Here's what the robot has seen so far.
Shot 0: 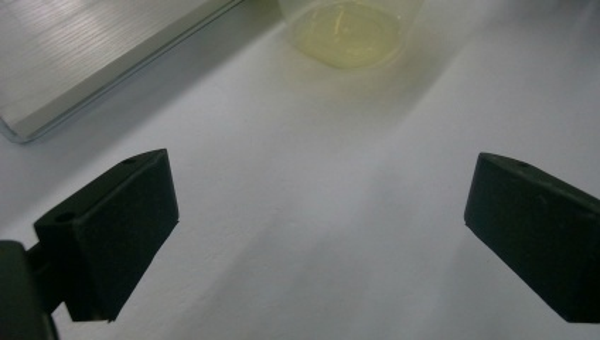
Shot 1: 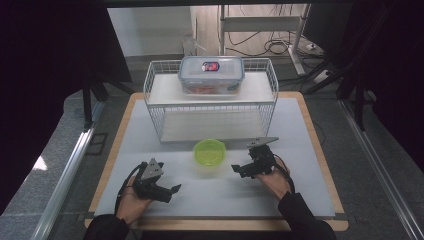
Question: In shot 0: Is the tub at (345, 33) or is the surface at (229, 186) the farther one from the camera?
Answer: tub at (345, 33)

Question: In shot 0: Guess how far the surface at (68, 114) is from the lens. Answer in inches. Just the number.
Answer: 7.0

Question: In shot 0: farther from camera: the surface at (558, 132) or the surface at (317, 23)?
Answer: surface at (317, 23)

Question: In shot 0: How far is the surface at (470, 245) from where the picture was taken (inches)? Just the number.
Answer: 5.2

